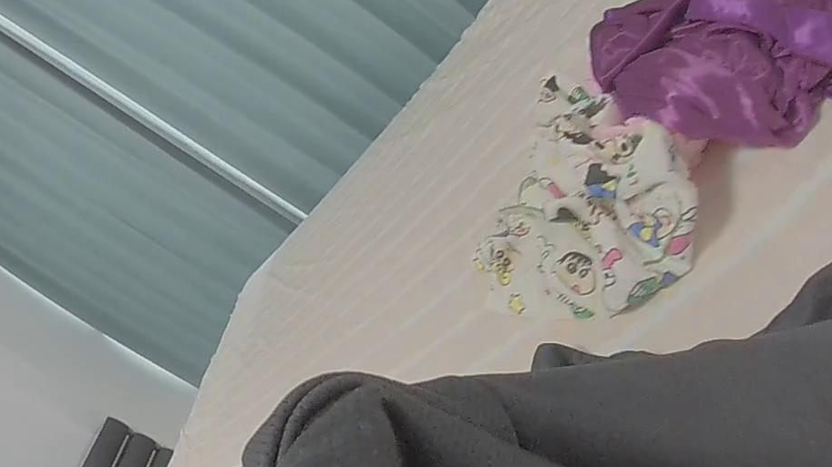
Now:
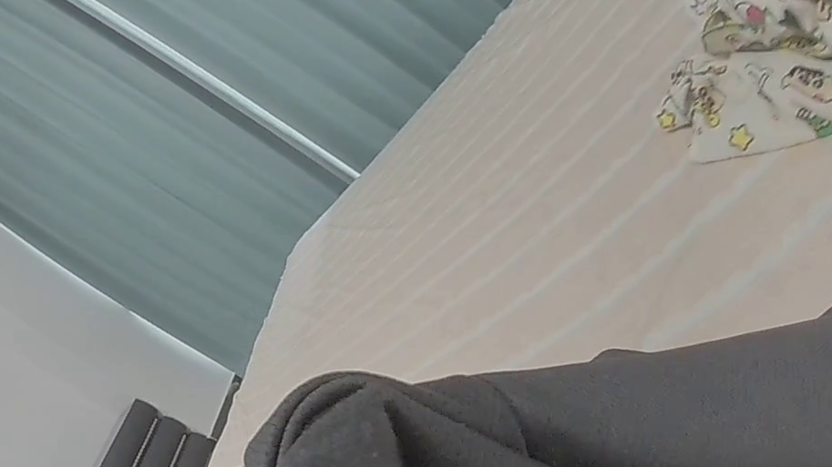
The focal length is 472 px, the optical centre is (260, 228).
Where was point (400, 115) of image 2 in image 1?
[341, 163]
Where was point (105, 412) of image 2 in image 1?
[80, 429]
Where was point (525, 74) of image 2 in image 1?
[421, 163]
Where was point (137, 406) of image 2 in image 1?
[109, 423]
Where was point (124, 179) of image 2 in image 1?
[92, 214]
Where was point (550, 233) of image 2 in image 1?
[394, 338]
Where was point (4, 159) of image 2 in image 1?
out of view
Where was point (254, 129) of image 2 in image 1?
[209, 173]
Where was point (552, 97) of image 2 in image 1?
[430, 199]
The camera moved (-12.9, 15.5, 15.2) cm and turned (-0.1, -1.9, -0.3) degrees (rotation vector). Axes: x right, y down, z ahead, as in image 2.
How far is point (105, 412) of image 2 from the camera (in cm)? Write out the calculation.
In image 1: (80, 429)
Lens distortion: too large to triangulate
Estimated depth ≈ 249.1 cm
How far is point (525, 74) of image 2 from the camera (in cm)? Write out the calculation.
In image 1: (421, 163)
Lens distortion: too large to triangulate
Estimated depth ≈ 80.2 cm
